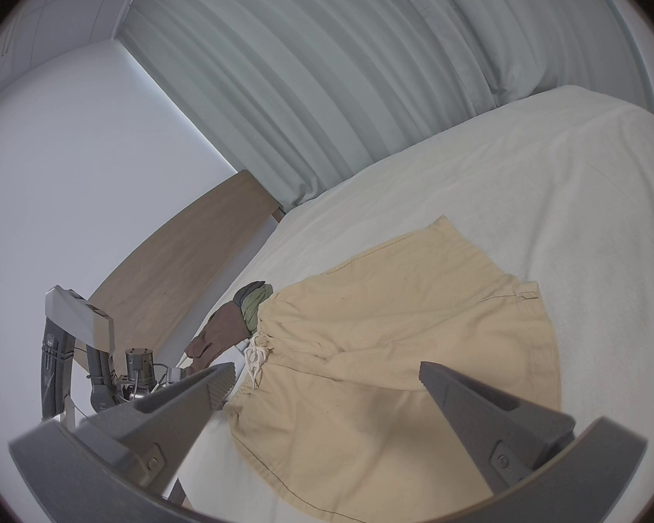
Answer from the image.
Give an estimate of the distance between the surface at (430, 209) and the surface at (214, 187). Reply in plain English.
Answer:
About 134.4 cm, straight-line.
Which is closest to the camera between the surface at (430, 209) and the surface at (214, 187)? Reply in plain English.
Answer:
Should be the surface at (430, 209).
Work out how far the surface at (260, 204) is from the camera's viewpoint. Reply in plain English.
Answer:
Approximately 135.7 cm.
